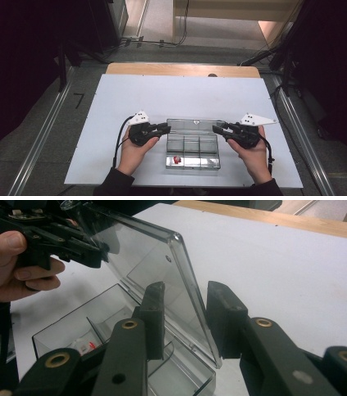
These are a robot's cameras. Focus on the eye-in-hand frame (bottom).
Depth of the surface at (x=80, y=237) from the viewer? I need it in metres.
0.236 m
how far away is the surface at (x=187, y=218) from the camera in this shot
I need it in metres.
0.474 m
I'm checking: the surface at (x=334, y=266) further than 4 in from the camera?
yep
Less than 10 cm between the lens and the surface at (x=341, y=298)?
nope
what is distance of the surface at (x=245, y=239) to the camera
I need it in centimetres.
35.0 cm
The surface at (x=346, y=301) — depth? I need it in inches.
8.4 in
